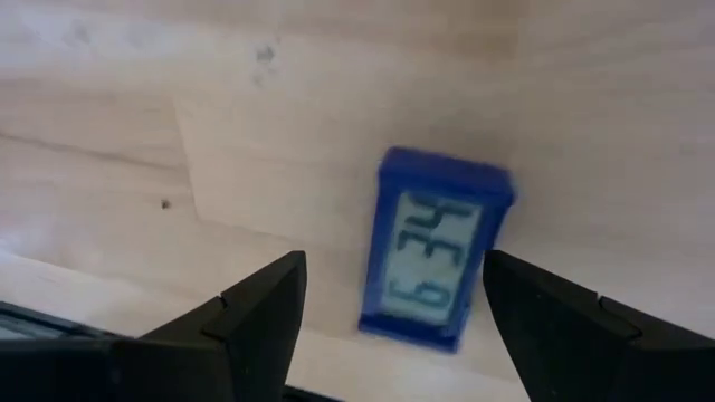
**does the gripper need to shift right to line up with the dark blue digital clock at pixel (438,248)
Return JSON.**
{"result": true}

